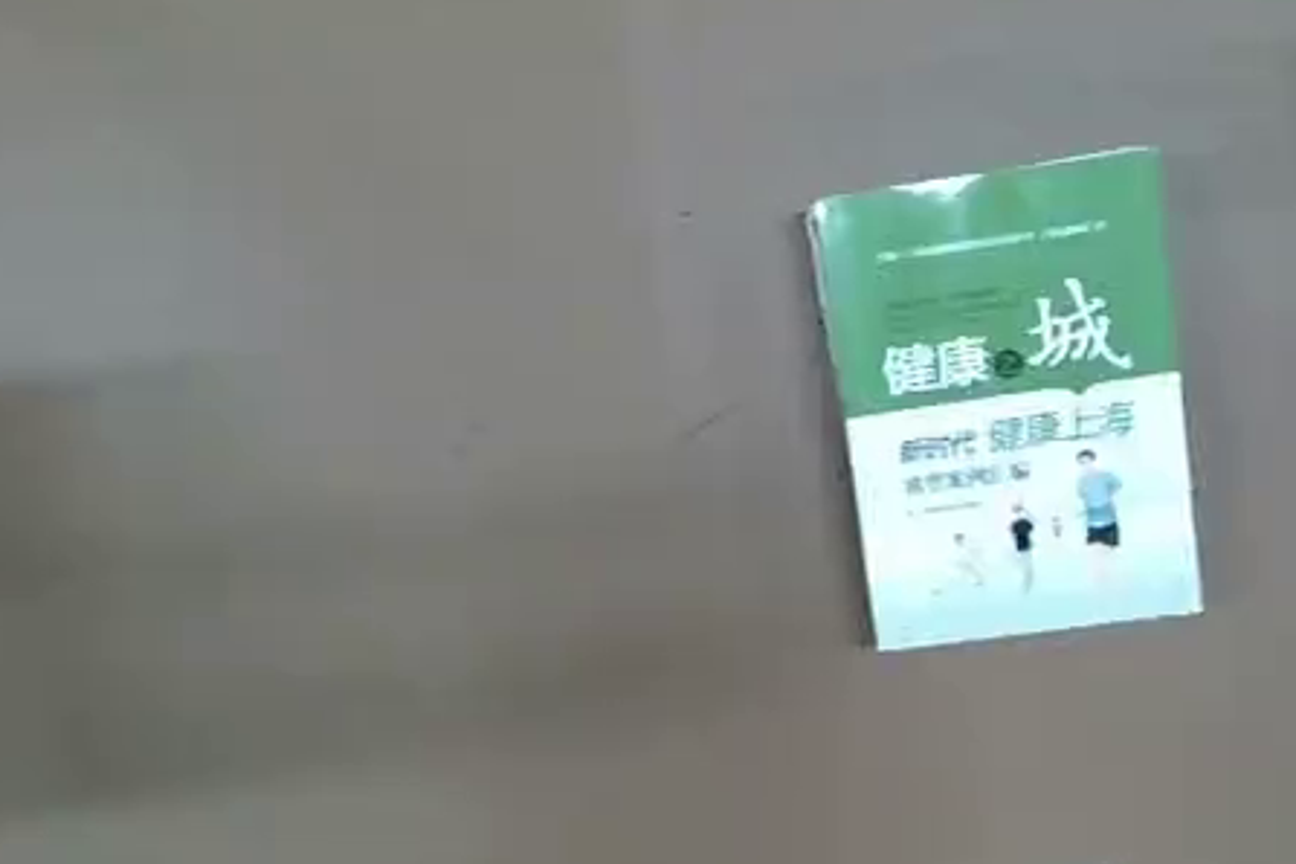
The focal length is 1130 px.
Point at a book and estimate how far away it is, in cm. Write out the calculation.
Location: (1001, 331)
Edges: (981, 175), (1037, 630)
Size in the image = √((1037 − 981)² + (630 − 175)²) = 458 px
Real size ≈ 23.8 cm
Distance from the camera = focal length × real size ÷ size in the image = 1130 × 23.8 ÷ 458 = 58.7 cm
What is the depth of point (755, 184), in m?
0.606
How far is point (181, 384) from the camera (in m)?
0.627
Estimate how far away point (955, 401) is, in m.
0.581
